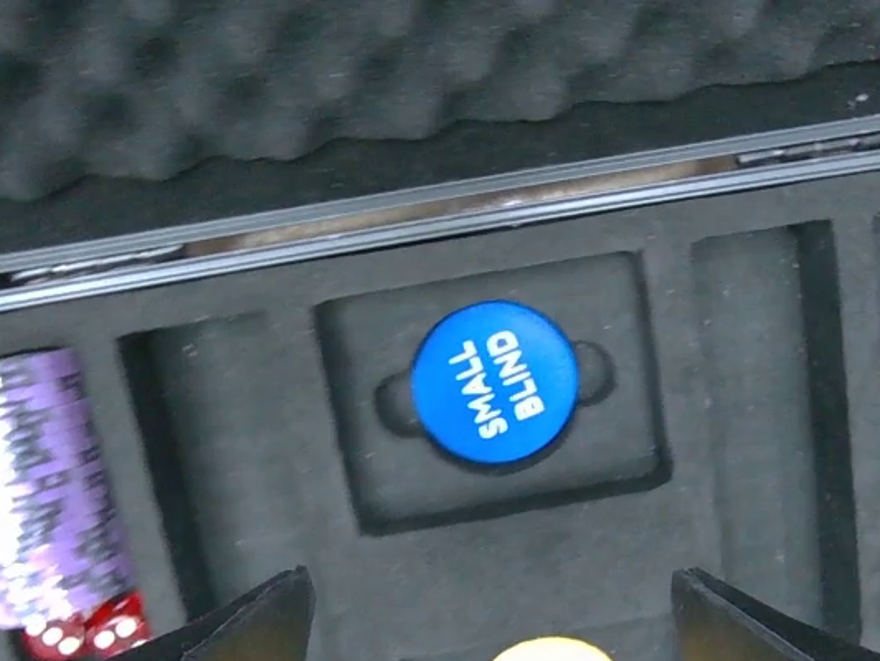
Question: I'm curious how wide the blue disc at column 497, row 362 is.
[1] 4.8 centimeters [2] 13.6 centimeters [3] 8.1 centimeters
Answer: [1] 4.8 centimeters

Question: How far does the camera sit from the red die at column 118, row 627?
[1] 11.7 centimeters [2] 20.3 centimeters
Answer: [2] 20.3 centimeters

